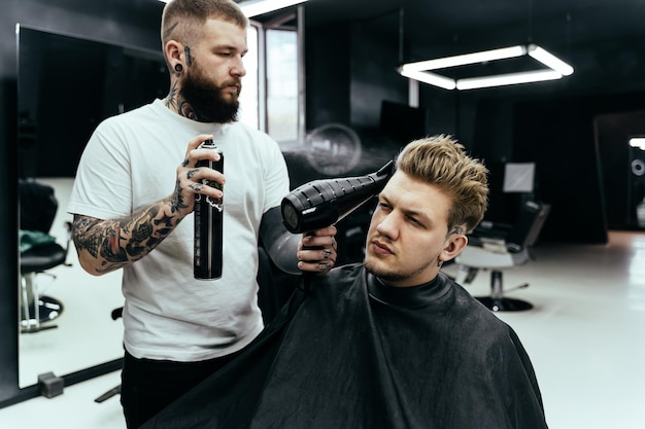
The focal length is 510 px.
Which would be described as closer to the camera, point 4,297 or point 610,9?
point 4,297

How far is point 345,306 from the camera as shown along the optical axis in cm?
127

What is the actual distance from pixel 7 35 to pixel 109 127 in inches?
78.5

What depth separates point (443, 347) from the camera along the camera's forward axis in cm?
114

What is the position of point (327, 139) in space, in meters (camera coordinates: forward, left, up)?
(6.39, -0.06, 0.94)

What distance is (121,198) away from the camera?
102 centimetres

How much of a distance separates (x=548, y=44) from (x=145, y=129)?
307 inches

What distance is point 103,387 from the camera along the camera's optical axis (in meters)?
2.84

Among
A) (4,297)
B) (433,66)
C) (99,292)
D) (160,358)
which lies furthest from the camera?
(433,66)

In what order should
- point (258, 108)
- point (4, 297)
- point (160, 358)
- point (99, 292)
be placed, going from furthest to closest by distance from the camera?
point (258, 108) > point (99, 292) > point (4, 297) > point (160, 358)

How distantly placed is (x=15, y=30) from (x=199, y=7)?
205 cm

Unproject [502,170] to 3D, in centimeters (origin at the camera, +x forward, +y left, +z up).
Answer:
(866, -305, 75)

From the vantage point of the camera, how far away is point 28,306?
2672 mm

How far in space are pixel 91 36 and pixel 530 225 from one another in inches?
144

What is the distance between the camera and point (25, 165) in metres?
2.61

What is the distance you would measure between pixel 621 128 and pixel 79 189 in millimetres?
11355

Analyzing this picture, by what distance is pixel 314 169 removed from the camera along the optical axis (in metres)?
5.11

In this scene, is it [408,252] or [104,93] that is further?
[104,93]

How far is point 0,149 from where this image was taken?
2520mm

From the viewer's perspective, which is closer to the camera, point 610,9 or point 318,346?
point 318,346

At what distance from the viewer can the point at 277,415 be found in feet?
3.60

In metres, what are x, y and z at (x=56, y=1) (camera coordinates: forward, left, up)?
(2.73, 1.43, 1.14)

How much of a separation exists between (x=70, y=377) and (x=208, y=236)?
2448 millimetres
